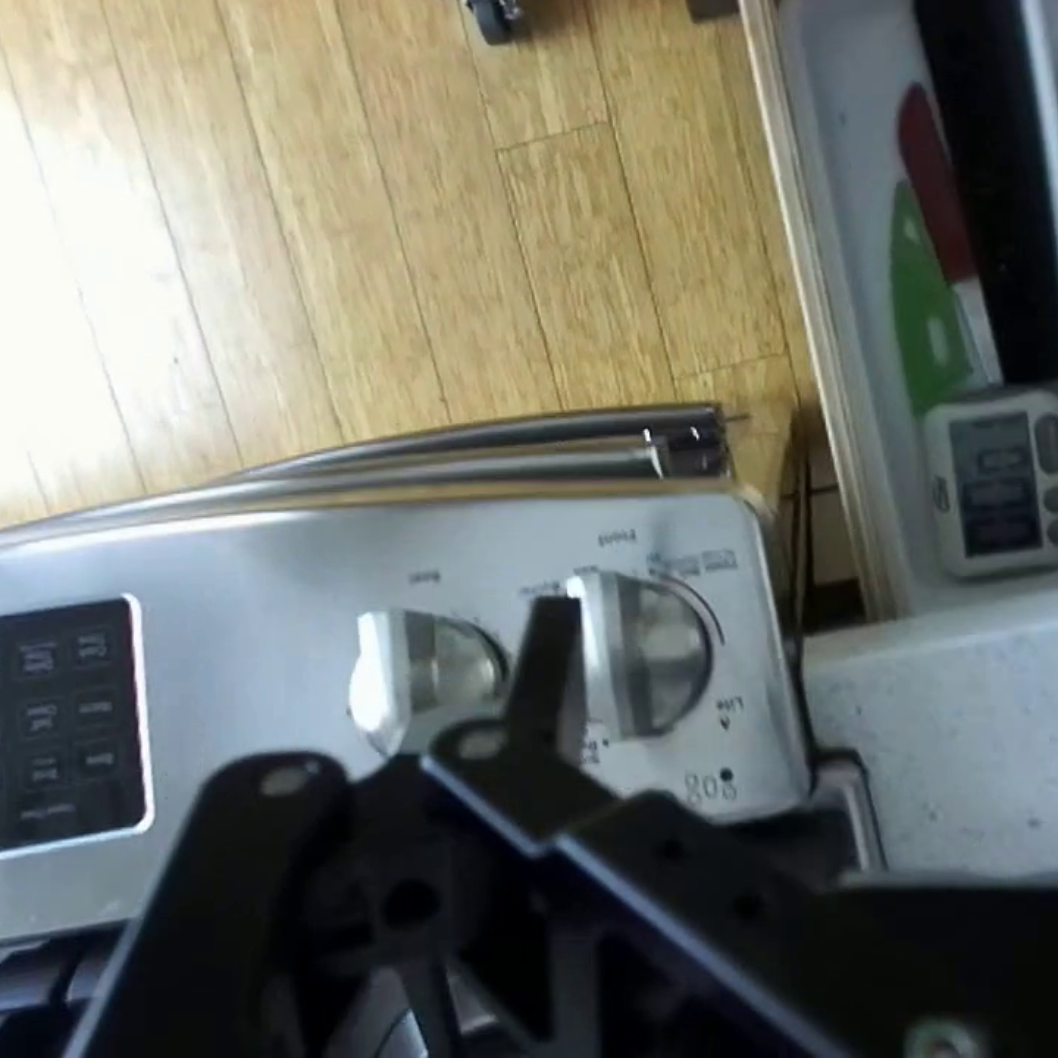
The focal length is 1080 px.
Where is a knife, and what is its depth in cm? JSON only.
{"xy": [919, 141], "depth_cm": 46.9}
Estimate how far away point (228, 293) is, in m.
1.33
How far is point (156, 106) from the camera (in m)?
1.30
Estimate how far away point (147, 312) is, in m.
1.35
